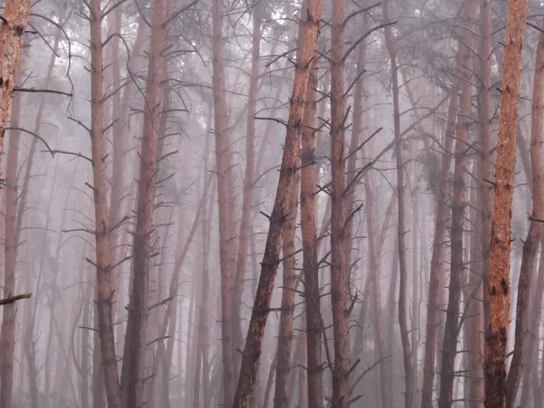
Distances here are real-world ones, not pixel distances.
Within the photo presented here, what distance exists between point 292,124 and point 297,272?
28.0 metres

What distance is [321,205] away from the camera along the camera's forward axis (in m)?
74.8

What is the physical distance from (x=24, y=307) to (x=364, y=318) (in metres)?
24.1

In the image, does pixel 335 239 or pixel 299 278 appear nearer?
pixel 335 239

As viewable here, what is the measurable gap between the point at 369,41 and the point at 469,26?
43.6 feet

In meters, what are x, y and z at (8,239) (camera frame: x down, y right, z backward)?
(0.69, -5.01, -24.31)

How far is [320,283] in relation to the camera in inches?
1583

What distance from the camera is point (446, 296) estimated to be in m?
46.9

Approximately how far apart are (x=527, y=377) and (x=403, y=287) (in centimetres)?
666

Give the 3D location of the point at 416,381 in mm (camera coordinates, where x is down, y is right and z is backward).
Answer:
(5094, 4148, -36496)

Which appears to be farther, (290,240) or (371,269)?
(371,269)

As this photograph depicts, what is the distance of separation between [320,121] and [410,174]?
1361 centimetres

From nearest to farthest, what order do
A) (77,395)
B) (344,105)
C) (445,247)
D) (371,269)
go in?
(344,105), (445,247), (371,269), (77,395)

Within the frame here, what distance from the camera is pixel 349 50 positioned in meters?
14.4

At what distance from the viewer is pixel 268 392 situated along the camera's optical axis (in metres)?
22.3

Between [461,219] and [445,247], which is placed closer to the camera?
[461,219]

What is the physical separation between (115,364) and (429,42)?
1411 centimetres

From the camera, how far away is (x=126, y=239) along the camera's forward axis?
34.2 m

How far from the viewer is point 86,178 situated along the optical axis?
211 ft

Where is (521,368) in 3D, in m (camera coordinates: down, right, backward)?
(1.92, 2.91, -14.83)

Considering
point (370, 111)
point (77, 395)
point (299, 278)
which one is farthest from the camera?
point (77, 395)

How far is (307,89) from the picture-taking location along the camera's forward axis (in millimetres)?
16885

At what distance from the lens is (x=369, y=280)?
112 ft
